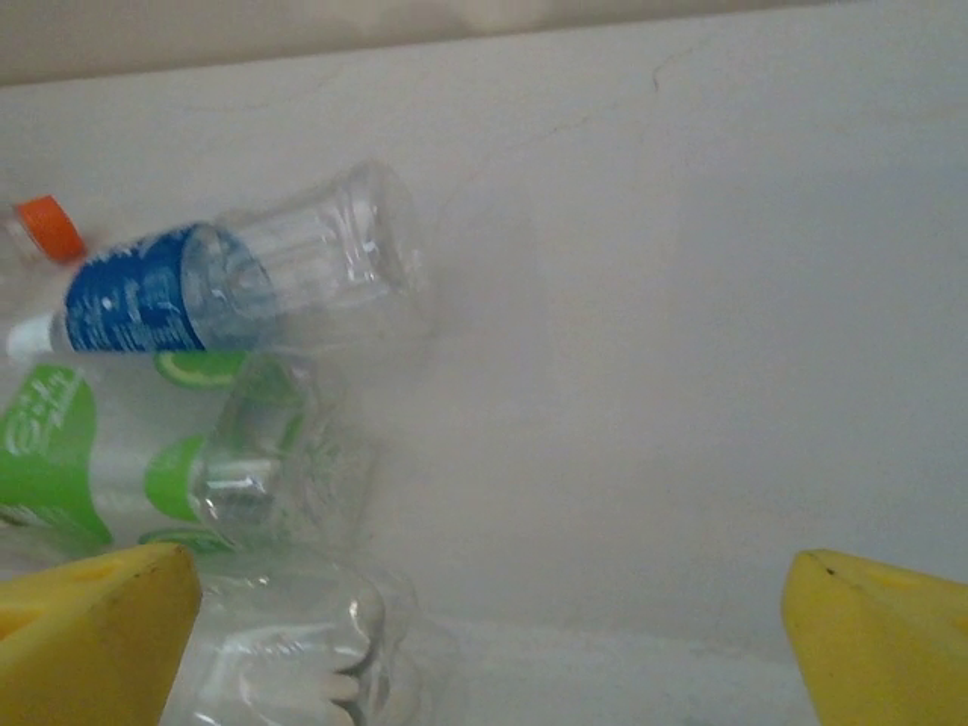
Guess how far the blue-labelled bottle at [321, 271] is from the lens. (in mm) 190
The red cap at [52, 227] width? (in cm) 1.9
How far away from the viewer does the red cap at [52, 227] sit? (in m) 0.301
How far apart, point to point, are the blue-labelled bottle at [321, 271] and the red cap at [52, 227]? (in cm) 20.6
